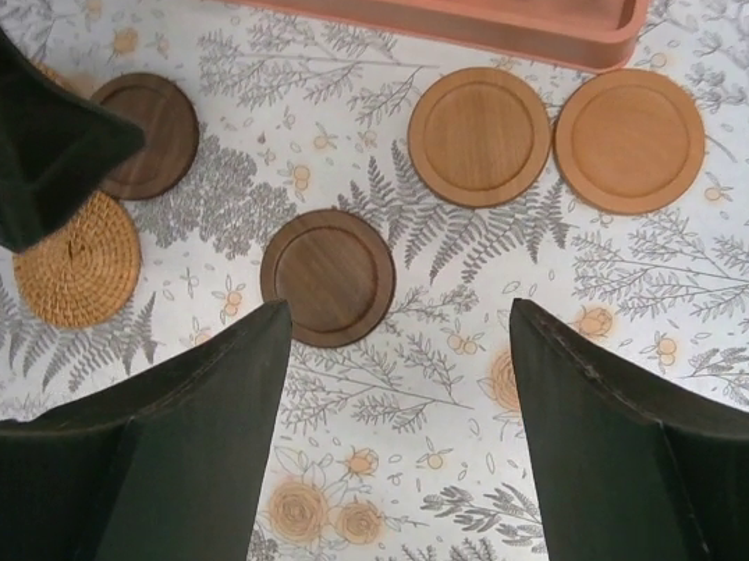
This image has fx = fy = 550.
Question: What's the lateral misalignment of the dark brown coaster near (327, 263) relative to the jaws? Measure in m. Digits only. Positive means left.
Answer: 0.049

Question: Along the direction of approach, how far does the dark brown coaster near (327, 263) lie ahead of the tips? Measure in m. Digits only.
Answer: 0.136

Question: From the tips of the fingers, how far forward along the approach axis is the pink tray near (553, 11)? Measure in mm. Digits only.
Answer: 243

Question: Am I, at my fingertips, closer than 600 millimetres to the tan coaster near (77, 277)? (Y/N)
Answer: Y

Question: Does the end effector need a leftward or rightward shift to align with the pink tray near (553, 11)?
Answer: right

